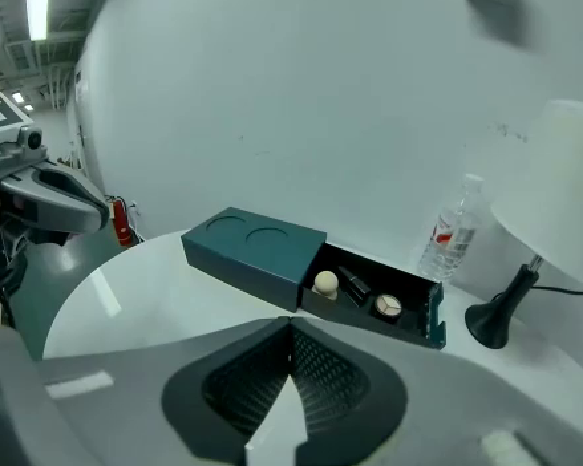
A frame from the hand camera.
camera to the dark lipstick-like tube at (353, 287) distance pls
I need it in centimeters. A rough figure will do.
approx. 33 cm

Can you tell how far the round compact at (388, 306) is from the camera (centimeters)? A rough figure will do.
approx. 30 cm

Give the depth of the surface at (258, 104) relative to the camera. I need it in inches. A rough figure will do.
approx. 17 in

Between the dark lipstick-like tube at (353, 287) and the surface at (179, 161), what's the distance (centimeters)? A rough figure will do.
approx. 76 cm

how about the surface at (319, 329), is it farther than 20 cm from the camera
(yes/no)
no

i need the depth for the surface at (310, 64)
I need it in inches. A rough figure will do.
approx. 13 in

